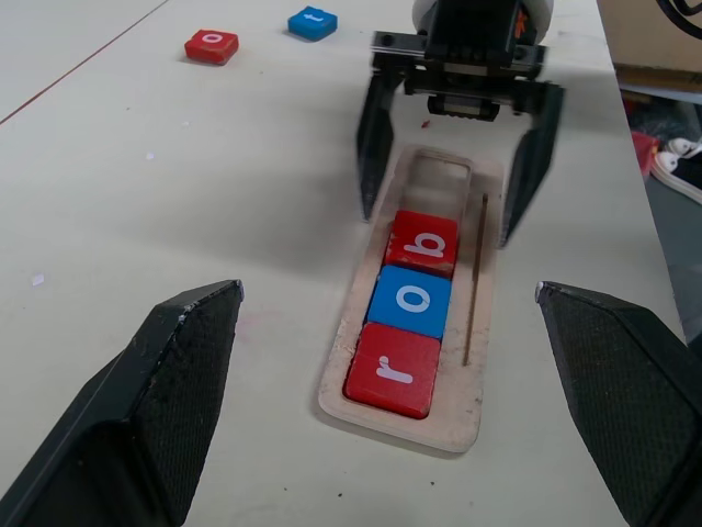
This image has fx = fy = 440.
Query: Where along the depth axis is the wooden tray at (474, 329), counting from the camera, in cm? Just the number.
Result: 17.9
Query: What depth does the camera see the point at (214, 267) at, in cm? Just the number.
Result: 20.4
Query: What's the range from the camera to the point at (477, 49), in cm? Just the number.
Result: 17.8
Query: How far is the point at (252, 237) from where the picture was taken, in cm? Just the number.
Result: 21.7
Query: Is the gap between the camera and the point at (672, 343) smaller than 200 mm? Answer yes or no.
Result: yes
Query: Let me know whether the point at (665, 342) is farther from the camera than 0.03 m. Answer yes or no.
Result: yes
